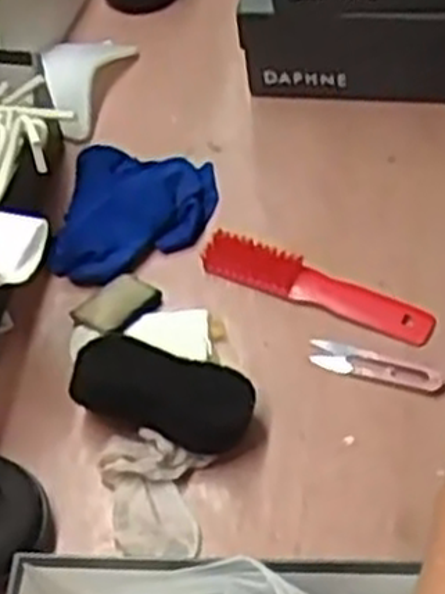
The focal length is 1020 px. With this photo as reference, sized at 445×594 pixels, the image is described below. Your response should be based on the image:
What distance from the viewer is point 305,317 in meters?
0.78

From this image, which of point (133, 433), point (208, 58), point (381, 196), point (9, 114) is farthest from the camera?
point (208, 58)

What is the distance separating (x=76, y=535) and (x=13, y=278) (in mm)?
180

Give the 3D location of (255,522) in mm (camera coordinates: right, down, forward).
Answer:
(23, 154, 688)

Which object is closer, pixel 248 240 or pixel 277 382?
pixel 277 382

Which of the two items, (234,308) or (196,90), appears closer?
(234,308)

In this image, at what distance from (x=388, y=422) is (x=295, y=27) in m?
0.36

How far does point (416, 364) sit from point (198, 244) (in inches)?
8.12

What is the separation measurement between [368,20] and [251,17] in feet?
0.33

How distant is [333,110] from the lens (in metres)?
0.92

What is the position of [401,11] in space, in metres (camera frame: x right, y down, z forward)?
(0.150, -0.236, 0.857)

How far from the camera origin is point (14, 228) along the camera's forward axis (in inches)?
28.60

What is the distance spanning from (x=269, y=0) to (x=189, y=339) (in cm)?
30.2

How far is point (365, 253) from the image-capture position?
823 millimetres

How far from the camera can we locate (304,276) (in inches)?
31.58

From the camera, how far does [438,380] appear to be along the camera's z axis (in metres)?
0.73

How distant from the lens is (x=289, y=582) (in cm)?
59.1

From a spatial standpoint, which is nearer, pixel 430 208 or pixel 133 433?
pixel 133 433

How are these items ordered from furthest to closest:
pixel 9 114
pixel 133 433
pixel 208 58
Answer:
pixel 208 58, pixel 9 114, pixel 133 433

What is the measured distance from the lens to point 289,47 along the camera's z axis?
0.90 m

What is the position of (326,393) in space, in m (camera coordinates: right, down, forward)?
(0.077, 0.071, 0.741)

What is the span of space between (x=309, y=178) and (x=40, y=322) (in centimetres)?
26.0

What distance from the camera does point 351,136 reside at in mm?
904
